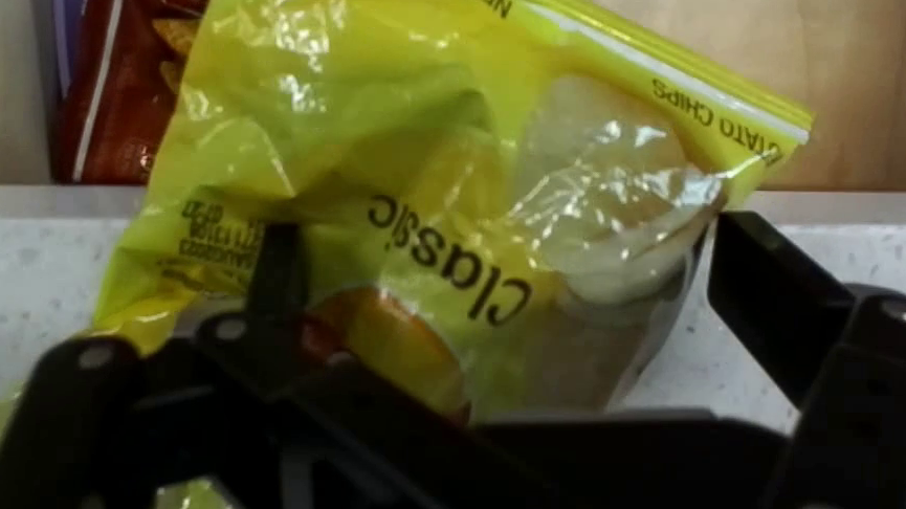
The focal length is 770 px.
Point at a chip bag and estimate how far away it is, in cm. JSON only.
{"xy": [500, 150], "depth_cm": 14.1}
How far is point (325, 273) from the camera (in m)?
0.15
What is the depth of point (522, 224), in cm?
14.1
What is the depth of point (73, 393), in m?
0.10
